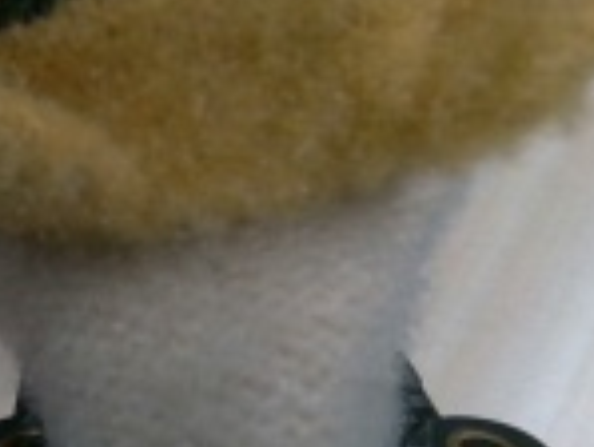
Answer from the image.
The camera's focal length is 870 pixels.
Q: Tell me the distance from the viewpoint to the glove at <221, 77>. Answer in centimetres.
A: Somewhere near 6.6 centimetres.
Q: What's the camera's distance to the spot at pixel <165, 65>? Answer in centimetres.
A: Looks like 6.5 centimetres.
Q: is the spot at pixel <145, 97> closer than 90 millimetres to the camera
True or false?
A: True
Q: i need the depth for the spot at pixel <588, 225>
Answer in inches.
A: Around 10.9 inches.
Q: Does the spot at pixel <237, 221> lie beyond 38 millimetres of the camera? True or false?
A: True
